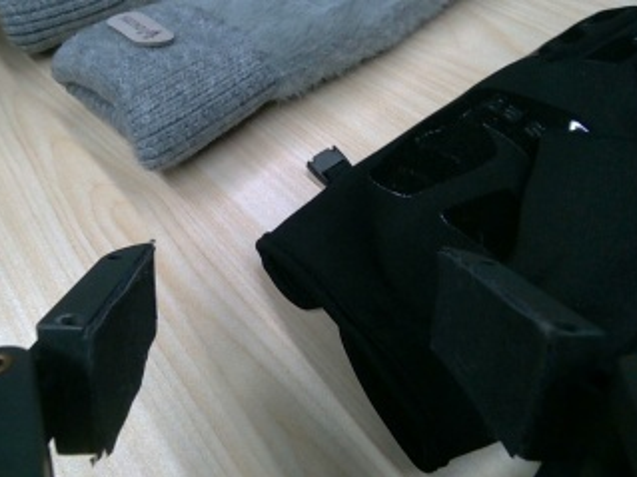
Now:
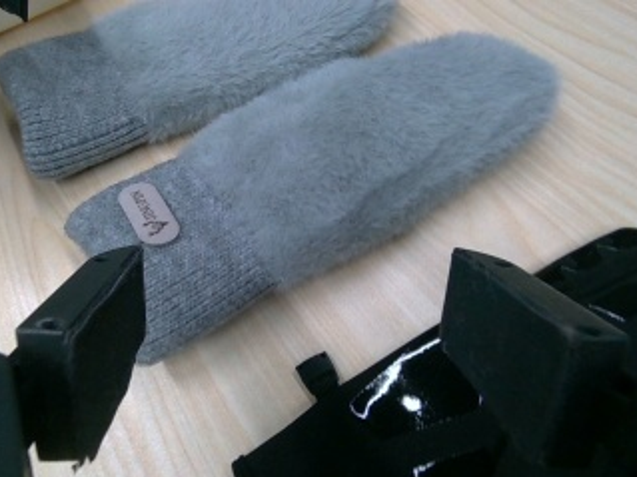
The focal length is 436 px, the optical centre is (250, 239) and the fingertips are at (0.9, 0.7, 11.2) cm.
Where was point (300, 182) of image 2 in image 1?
out of view
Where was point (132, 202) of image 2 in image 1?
[122, 22]
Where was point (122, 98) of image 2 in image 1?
out of view
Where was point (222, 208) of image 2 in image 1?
[213, 26]
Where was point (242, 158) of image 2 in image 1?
out of view
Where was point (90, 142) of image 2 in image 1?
[69, 3]
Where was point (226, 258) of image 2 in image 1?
[225, 53]
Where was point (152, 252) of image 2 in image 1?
[149, 51]
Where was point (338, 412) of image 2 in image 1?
[356, 184]
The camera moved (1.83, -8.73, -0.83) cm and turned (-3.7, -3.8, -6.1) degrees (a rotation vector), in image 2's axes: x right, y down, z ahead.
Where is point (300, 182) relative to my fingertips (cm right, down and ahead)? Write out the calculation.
Same point in image 1: out of view, so can't triangulate
Depth by eye ≈ 17.7 cm
Right of the camera = (x - centre x) * depth / focal length = (300 - 250) * 17.7 / 436 = 2.0 cm
Down from the camera = (y - centre y) * depth / focal length = (182 - 239) * 17.7 / 436 = -2.3 cm
From the fingertips = (right, down, depth) - fingertips = (2.0, -2.3, 17.7) - (0.9, 0.7, 11.2) = (1.1, -3.0, 6.5) cm
If I closed now, would that point be between the fingertips? no
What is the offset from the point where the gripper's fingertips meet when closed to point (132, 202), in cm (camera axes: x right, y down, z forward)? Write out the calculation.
Same point in image 1: (122, 22)
Lens distortion: small
With the camera's turn undone = (122, 22) rotated by (3.7, 3.8, 6.1) degrees = (174, -22)
Disparity in y = -22 - 202 = -224 px
Pixels from centre = -22 - 239 = -261 px
Depth = (focal length * move down - pixels from centre * move ahead) / disparity = (436 * (-8.73) - (-261) * (-0.83)) / (-224) = (-3806.28 - 216.63) / (-224) = -4022.91 / (-224) = 18.0 cm
Right of the camera = (x - centre x) * depth / focal length = (132 - 250) * 18.0 / 436 = -4.9 cm
Down from the camera = (y - centre y) * depth / focal length = (202 - 239) * 18.0 / 436 = -1.5 cm
From the fingertips = (right, down, depth) - fingertips = (-4.9, -1.5, 18.0) - (0.9, 0.7, 11.2) = (-5.8, -2.2, 6.8) cm
If I closed now, would that point be between the fingertips? no
